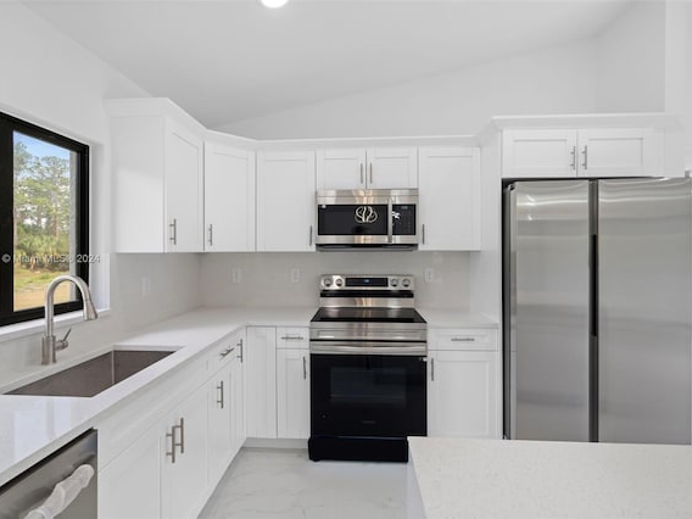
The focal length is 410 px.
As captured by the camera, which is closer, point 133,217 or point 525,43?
point 133,217

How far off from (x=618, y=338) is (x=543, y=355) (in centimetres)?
42

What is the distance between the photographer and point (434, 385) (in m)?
2.67

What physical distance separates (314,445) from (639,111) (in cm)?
318

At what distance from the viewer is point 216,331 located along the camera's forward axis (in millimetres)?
2349

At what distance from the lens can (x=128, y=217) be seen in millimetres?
2247

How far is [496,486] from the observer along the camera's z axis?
778 mm

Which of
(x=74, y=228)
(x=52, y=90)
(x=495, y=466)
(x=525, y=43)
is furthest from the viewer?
(x=525, y=43)

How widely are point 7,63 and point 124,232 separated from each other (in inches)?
36.5

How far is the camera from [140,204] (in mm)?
2245

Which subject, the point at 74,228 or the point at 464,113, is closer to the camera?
the point at 74,228

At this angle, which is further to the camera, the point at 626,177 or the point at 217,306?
the point at 217,306

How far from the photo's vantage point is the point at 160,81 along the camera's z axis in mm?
2441

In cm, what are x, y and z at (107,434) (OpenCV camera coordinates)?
(-74, 55, 125)

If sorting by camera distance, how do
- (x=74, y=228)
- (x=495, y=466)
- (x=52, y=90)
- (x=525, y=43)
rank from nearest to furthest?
(x=495, y=466)
(x=52, y=90)
(x=74, y=228)
(x=525, y=43)

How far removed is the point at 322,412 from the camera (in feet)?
8.71

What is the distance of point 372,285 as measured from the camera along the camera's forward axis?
130 inches

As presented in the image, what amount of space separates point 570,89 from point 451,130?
99 cm

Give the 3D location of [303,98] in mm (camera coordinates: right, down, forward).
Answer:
(-336, -1281, 3222)

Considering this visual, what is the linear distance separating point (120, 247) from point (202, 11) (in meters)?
1.31

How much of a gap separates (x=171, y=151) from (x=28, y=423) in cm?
160

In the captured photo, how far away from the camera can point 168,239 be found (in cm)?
227

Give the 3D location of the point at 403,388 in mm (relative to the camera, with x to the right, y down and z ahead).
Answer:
(370, 826, 2630)
